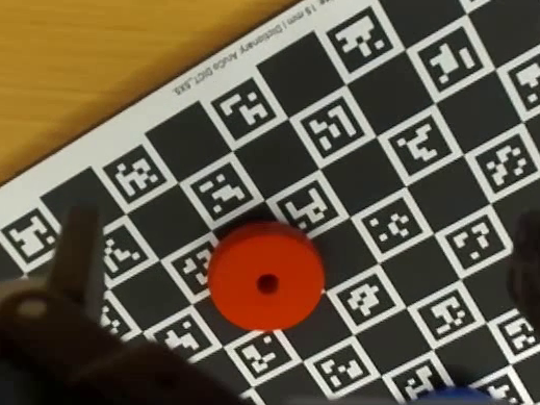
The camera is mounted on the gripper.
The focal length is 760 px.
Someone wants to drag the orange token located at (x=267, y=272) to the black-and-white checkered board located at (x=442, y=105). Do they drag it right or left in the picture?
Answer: Right.
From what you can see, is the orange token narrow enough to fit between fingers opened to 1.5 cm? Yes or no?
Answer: No.
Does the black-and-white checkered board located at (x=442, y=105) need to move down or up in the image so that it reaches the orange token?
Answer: Down.
